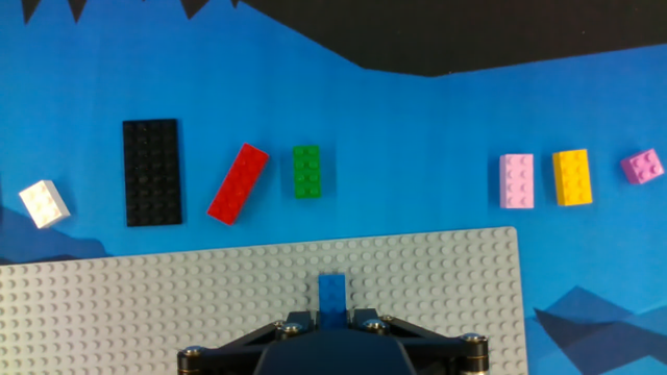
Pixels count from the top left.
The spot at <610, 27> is 0.0 inches above the table.
